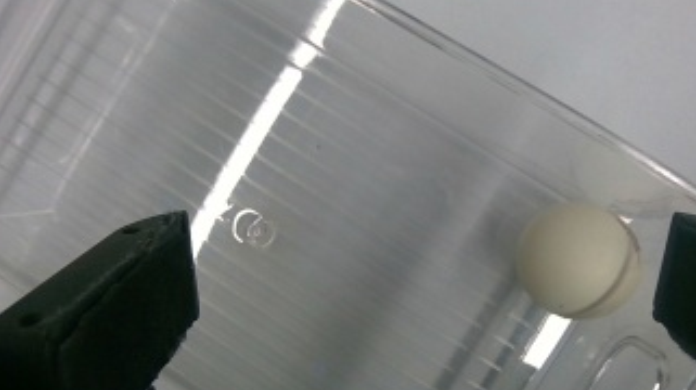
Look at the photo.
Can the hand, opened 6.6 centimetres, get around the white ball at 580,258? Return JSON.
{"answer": true}
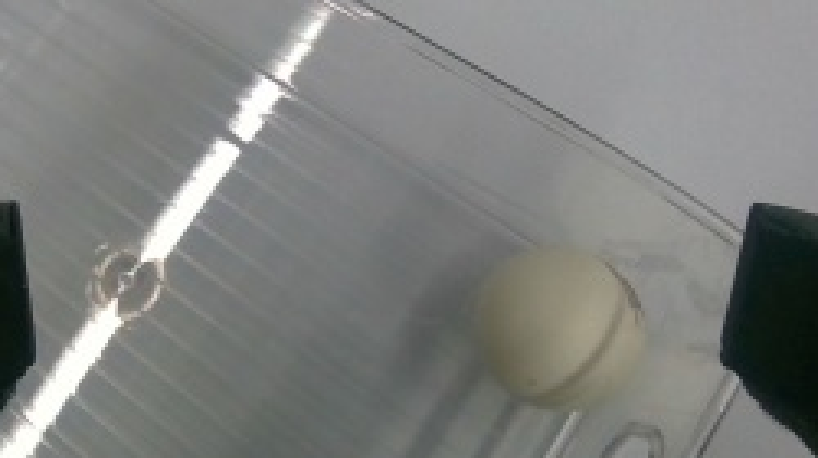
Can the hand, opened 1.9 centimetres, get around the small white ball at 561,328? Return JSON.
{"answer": false}
